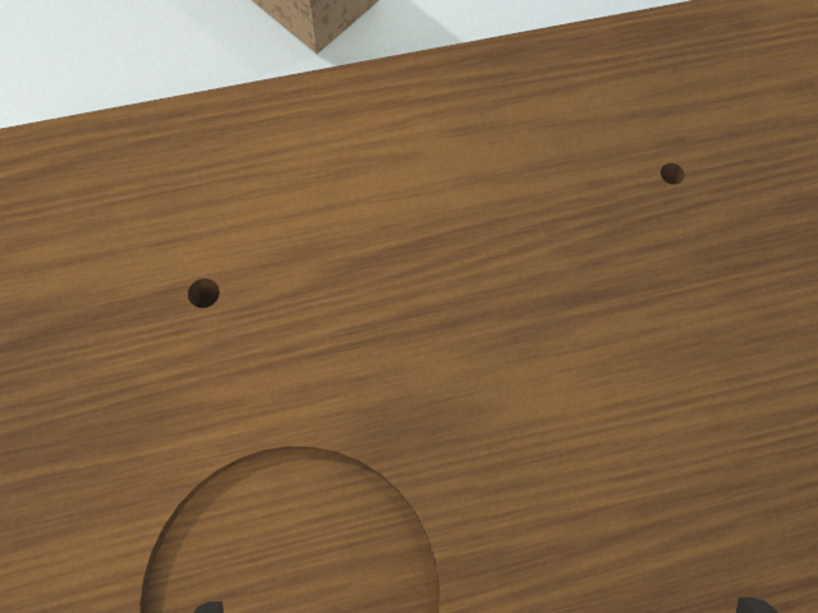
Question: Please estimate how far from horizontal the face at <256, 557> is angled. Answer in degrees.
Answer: 0°

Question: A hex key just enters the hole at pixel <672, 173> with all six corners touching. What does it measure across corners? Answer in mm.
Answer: 5 millimeters

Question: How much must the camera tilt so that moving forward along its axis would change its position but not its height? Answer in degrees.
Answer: 72°

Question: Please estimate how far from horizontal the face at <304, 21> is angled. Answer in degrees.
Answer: 90°

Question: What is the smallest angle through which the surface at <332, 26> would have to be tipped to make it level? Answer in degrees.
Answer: 90°

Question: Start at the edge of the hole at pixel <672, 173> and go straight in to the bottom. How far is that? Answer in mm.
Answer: 5 millimeters

